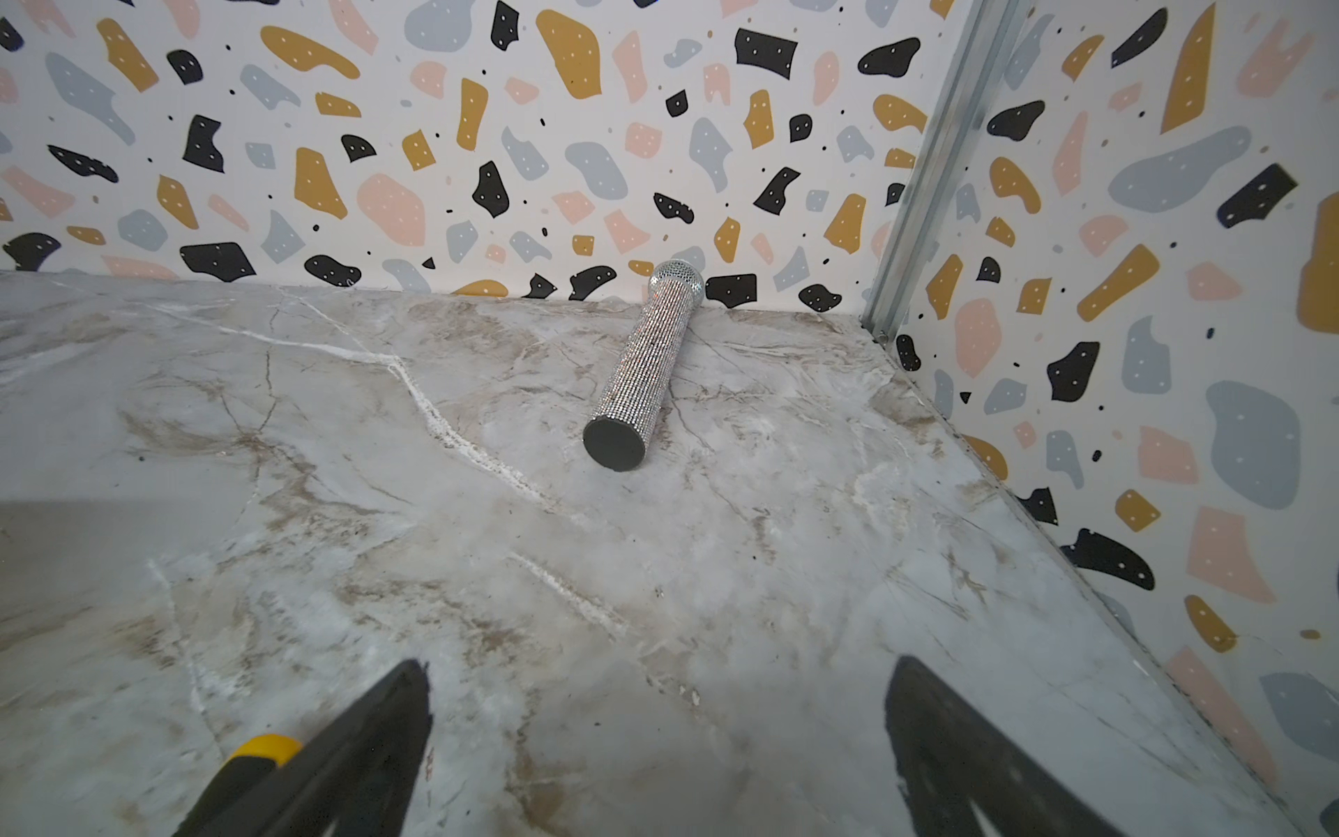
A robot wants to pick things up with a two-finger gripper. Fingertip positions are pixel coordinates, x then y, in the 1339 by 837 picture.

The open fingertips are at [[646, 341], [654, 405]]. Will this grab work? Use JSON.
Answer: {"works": false, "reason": "too_narrow"}

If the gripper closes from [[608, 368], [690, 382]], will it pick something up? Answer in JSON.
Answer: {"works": true}

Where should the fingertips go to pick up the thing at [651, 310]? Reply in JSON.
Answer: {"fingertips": [[609, 349], [701, 372]]}

